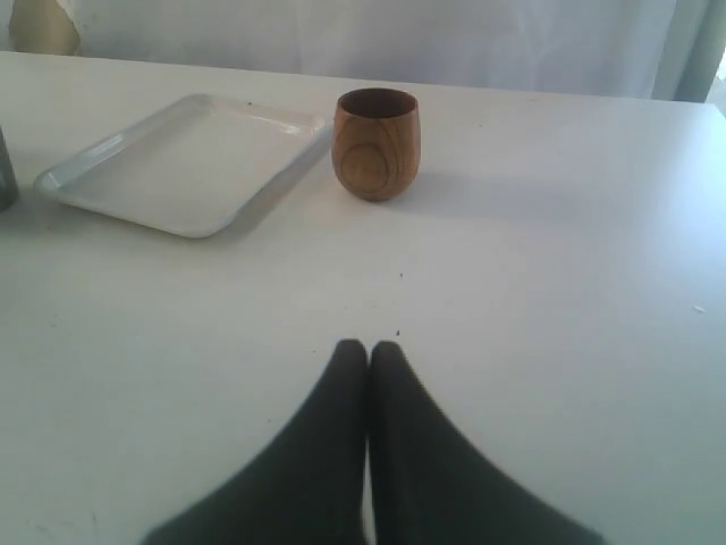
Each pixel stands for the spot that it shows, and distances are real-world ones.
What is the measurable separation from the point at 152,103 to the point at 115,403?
0.451 metres

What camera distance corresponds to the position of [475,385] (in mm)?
318

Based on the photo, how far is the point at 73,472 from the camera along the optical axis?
0.896 feet

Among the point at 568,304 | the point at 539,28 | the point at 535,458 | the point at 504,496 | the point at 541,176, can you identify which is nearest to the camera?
the point at 504,496

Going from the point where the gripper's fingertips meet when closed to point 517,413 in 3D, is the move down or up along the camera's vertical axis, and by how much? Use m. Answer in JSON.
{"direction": "down", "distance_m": 0.056}

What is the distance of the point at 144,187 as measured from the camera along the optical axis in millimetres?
499

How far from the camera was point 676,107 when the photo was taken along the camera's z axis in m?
0.658

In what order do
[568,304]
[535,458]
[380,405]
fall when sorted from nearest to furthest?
[380,405], [535,458], [568,304]

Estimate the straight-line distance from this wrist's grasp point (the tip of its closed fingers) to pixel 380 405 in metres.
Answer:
0.029

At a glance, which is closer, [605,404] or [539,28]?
[605,404]

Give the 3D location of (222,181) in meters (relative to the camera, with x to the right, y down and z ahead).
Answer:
(-0.126, -0.059, 0.510)

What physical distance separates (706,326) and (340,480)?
1.197ft

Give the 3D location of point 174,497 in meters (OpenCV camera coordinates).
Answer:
(-0.087, 0.117, 0.263)

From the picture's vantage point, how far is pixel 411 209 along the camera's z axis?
473 millimetres

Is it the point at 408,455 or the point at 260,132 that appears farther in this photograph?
the point at 260,132

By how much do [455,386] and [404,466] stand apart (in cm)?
25.4

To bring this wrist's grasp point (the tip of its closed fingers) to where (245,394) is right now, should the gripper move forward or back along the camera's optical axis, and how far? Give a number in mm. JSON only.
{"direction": "forward", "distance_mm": 192}

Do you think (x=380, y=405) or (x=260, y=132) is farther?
(x=260, y=132)

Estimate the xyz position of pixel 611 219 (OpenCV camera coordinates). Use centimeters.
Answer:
(20.5, -2.2, 46.0)

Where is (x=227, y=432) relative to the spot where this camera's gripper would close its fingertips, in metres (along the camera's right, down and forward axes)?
(-0.071, 0.063, 0.172)

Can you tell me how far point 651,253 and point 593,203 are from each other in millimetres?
74

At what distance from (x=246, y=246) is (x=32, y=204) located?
0.653 ft

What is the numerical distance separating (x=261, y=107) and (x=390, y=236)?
0.271 meters

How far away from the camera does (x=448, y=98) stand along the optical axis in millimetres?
684

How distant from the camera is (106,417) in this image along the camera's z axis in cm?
30.0

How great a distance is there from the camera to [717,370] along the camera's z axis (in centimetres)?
32.8

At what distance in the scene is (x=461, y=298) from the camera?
0.379 metres
